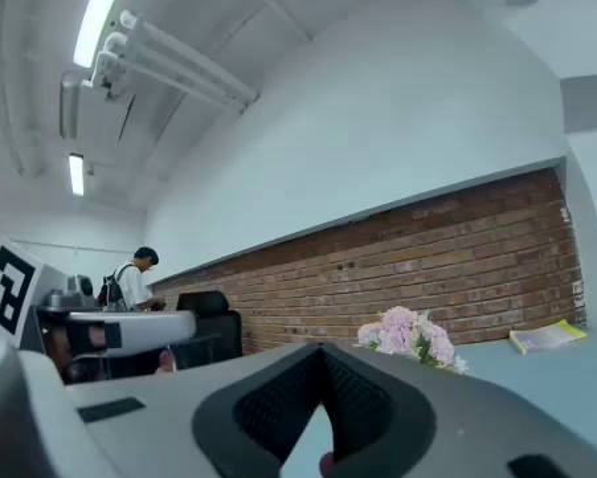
Tell me if the pink flowers is beyond 20 cm from the camera. Write 1 for yes and 0 for no. 1
Tell me the distance between the spot at column 236, row 272 and the spot at column 388, row 154. 145.3 cm
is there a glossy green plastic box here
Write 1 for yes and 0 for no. 0
What's the depth to the spot at column 446, row 126? 65.1 cm
